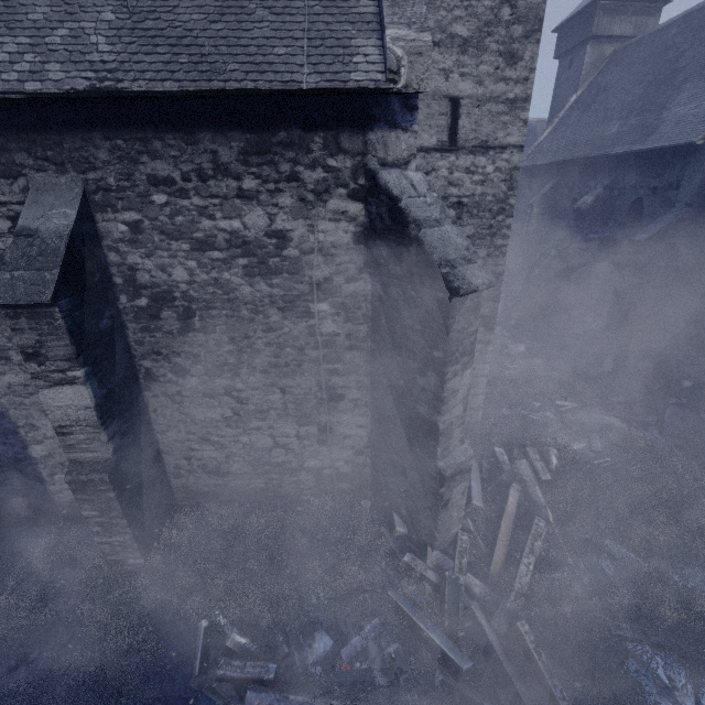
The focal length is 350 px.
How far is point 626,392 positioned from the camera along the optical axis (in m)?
10.2

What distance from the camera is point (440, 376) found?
446 cm

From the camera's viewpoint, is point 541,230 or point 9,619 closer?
point 9,619

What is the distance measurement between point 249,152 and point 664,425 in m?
11.1

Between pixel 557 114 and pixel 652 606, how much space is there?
89.9 ft

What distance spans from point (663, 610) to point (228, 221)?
817 cm

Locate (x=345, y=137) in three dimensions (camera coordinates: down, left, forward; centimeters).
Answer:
(-271, 9, 443)

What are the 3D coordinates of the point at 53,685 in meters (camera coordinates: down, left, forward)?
(4.16, 3.74, 4.40)

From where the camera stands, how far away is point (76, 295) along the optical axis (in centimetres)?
438

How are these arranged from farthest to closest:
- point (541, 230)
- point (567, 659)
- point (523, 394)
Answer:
point (541, 230), point (523, 394), point (567, 659)

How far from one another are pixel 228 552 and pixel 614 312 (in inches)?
639

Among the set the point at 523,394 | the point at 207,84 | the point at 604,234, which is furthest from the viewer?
the point at 604,234

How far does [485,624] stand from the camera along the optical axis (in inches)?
183

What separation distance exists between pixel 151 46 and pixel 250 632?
7.43 metres

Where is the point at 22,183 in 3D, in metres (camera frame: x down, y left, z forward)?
(-2.16, 4.21, 4.50)

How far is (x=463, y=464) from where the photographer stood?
512cm

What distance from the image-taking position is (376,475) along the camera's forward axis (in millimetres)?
6543

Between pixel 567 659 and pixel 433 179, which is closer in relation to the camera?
pixel 567 659

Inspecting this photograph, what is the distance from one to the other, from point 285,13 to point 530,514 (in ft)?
26.7

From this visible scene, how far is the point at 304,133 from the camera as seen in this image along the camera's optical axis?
440 centimetres

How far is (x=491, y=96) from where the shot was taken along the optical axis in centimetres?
631

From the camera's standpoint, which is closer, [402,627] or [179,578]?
[402,627]

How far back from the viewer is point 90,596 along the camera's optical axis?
5.40m
